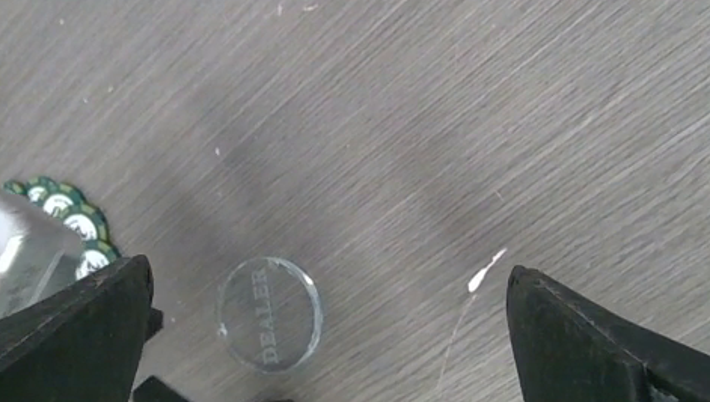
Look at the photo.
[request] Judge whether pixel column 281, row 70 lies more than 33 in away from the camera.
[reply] no
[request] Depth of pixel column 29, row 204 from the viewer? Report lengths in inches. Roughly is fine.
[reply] Looks like 7 in.
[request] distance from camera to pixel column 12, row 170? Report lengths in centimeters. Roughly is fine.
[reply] Approximately 44 cm.
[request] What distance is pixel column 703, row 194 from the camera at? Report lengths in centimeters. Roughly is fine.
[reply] Somewhere near 28 cm.
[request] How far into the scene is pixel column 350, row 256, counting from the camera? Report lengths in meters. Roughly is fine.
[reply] 0.34 m from the camera.
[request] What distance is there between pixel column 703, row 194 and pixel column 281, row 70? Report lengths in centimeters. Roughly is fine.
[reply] Straight line: 22 cm.
